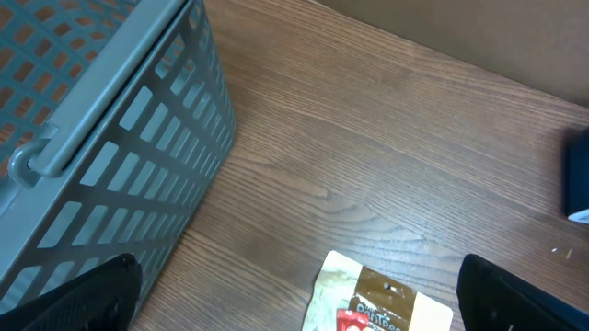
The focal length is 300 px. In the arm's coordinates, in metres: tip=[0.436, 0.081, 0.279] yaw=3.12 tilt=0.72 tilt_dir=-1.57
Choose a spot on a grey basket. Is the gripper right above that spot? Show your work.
Grey basket: pixel (111, 168)
Spot straight below the gripper: (299, 254)
Error right in the image ≈ -0.102 m
Error up in the image ≈ 0.048 m
Image right, in the arm's axes = (cos(yaw), sin(yaw)) = (cos(3.12), sin(3.12)) = (-1.000, 0.022)
Image up, in the arm's axes = (-sin(yaw), cos(yaw)) = (-0.022, -1.000)
Move = error right * image right + error up * image up = -0.102 * (-1.000, 0.022) + 0.048 * (-0.022, -1.000) = (0.101, -0.050) m
New position = tip + move = (0.436, 0.081) + (0.101, -0.050) = (0.537, 0.031) m
Length of the move = sqrt(0.101^2 + (-0.050)^2) = 0.113 m
Lined up (within 0.02 m)? 0.113 >= 0.02, so no
